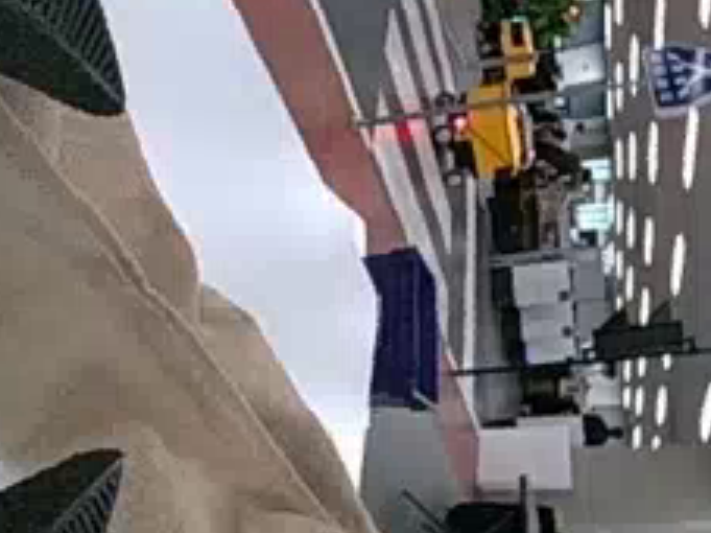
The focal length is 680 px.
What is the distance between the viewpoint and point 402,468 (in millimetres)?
4254

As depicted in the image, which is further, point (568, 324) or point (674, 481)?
point (568, 324)

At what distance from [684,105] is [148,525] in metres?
3.265

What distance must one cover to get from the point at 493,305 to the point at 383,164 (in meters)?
5.375

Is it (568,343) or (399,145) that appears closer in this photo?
(399,145)

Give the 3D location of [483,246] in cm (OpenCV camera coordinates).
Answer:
(167.5, -26.1, 873.6)

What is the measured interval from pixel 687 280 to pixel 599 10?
13.290ft

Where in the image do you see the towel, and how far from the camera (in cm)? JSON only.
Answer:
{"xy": [86, 302], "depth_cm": 32.4}

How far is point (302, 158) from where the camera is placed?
0.715m

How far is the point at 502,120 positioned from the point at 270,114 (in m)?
5.612

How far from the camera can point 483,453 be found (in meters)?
6.806

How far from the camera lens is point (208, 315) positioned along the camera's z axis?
47.4 cm

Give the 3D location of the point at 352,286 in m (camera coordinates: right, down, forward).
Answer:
(-0.002, 0.025, 0.831)

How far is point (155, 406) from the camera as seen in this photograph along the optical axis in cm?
36.2

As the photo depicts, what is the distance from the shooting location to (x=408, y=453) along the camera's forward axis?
4.391m

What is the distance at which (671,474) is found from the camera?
6108 mm

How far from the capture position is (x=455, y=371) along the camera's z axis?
5905mm

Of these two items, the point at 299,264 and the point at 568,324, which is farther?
the point at 568,324
